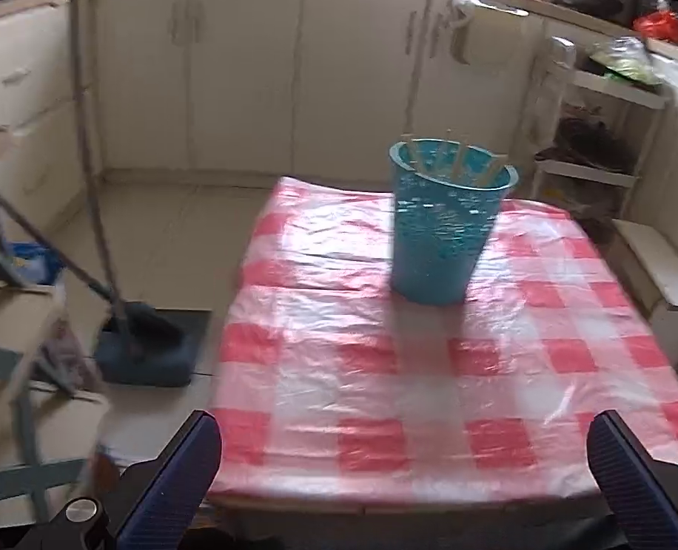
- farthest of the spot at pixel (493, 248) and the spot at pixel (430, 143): spot at pixel (493, 248)
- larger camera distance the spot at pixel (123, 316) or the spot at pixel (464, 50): spot at pixel (464, 50)
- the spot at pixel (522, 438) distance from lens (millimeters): 371
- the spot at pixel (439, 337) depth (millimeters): 481
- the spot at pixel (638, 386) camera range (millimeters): 417
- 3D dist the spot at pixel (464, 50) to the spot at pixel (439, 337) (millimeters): 1066
